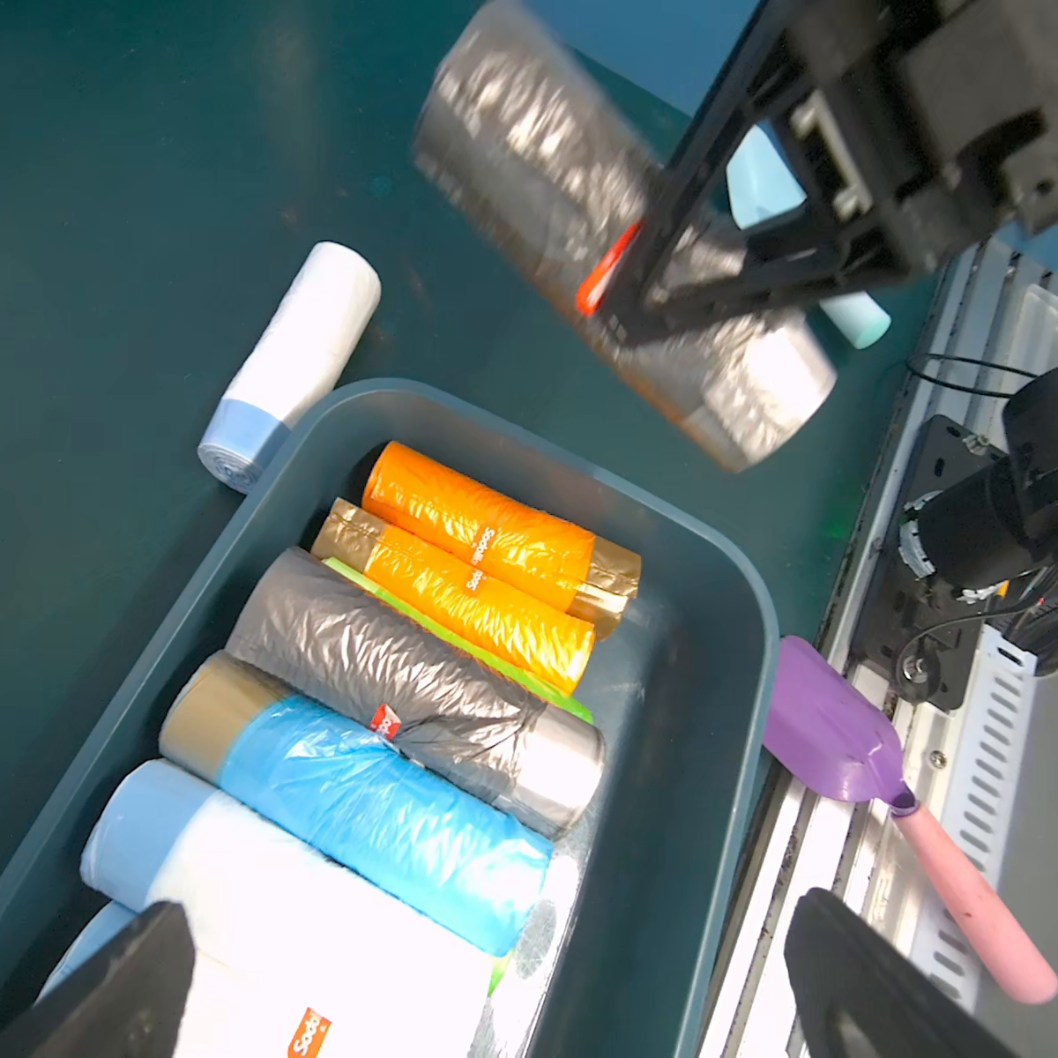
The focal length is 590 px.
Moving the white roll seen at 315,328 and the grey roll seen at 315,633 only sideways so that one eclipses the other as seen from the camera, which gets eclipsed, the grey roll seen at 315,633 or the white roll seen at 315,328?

the white roll

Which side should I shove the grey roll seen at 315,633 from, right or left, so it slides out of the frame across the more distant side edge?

left

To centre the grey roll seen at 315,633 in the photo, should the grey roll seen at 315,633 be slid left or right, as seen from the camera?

right

